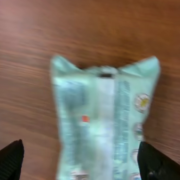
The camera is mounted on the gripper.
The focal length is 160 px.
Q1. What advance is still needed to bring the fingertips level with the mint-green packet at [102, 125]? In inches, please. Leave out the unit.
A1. 1.0

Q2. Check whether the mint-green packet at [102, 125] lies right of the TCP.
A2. yes

